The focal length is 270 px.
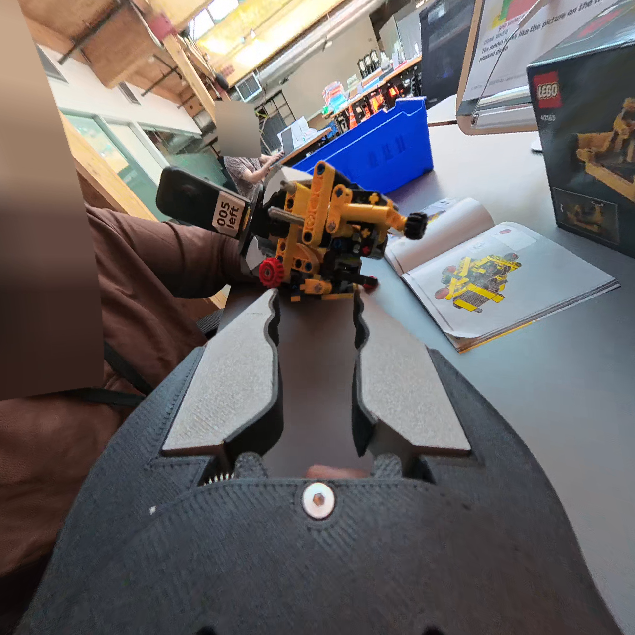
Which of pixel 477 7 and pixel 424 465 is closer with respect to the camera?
pixel 424 465

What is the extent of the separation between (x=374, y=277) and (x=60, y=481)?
0.355m

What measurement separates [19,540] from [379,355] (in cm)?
33.5

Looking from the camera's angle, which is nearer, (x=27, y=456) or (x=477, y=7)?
(x=27, y=456)

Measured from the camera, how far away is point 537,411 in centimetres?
13.8

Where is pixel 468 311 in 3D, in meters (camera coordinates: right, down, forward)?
(0.113, -0.005, 0.199)

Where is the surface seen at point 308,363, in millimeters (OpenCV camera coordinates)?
(-9, 45, 257)

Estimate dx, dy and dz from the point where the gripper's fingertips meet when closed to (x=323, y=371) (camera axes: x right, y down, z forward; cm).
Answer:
(0.6, 6.3, 8.5)

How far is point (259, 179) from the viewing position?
9.616 ft

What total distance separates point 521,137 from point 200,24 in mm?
6770

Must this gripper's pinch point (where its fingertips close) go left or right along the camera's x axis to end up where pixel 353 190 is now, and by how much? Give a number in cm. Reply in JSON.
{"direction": "right", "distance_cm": 1.9}

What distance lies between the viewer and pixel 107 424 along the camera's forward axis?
0.290 m

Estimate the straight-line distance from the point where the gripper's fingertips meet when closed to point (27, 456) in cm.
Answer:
29.5

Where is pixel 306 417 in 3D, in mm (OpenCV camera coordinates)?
(-9, 79, 211)

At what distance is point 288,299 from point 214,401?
0.307 meters

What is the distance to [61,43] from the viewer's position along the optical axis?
3.377 metres

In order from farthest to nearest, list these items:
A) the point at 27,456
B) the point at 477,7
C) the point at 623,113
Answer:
the point at 477,7 → the point at 27,456 → the point at 623,113

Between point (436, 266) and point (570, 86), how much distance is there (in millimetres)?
129

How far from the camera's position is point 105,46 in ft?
12.003

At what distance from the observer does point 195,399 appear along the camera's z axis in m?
0.074

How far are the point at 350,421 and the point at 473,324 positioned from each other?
112 millimetres

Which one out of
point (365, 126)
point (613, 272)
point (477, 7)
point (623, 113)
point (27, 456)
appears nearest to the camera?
point (623, 113)

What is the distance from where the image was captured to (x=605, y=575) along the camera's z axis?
9.3 cm

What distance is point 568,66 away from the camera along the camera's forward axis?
0.140 meters

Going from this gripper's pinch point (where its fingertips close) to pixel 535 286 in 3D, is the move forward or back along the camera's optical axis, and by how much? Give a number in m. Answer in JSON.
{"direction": "forward", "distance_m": 0.033}

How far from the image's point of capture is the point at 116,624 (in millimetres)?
37
